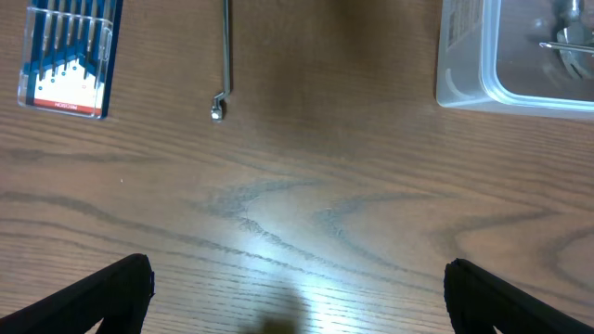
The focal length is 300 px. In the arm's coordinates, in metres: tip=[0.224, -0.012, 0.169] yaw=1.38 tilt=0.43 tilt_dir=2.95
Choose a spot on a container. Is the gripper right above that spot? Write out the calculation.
Container: at (508, 31)
Going straight down, the gripper lands at: (297, 199)
Error right in the image ~ 0.185 m
Error up in the image ~ 0.154 m
Image right, in the arm's axes = (cos(yaw), sin(yaw)) = (cos(1.38), sin(1.38)) = (0.190, 0.982)
Image up, in the arm's axes = (-sin(yaw), cos(yaw)) = (-0.982, 0.190)
Move = error right * image right + error up * image up = 0.185 * (0.190, 0.982) + 0.154 * (-0.982, 0.190) = (-0.116, 0.211) m
Target = tip + move = (0.224, -0.012) + (-0.116, 0.211) = (0.108, 0.199) m
Length of the move = sqrt((-0.116)**2 + 0.211**2) = 0.241 m
Lined up (within 0.02 m)? 0.241 >= 0.02, so no
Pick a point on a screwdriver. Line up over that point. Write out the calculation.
Screwdriver: at (48, 18)
Going straight down, the gripper lands at: (297, 199)
Error right in the image ~ -0.224 m
Error up in the image ~ 0.159 m
Image right, in the arm's axes = (cos(yaw), sin(yaw)) = (cos(1.38), sin(1.38)) = (0.190, 0.982)
Image up, in the arm's axes = (-sin(yaw), cos(yaw)) = (-0.982, 0.190)
Move = error right * image right + error up * image up = -0.224 * (0.190, 0.982) + 0.159 * (-0.982, 0.190) = (-0.199, -0.190) m
Target = tip + move = (0.224, -0.012) + (-0.199, -0.190) = (0.025, -0.202) m
Length of the move = sqrt((-0.199)**2 + (-0.190)**2) = 0.275 m
Lined up to begin with (within 0.02 m)? 0.275 >= 0.02, so no
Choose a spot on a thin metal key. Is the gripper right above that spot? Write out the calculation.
Thin metal key: at (217, 114)
Going straight down, the gripper lands at: (297, 199)
Error right in the image ~ -0.073 m
Error up in the image ~ 0.076 m
Image right, in the arm's axes = (cos(yaw), sin(yaw)) = (cos(1.38), sin(1.38)) = (0.190, 0.982)
Image up, in the arm's axes = (-sin(yaw), cos(yaw)) = (-0.982, 0.190)
Move = error right * image right + error up * image up = -0.073 * (0.190, 0.982) + 0.076 * (-0.982, 0.190) = (-0.089, -0.057) m
Target = tip + move = (0.224, -0.012) + (-0.089, -0.057) = (0.135, -0.069) m
Length of the move = sqrt((-0.089)**2 + (-0.057)**2) = 0.106 m
Lined up (within 0.02 m)? 0.106 >= 0.02, so no
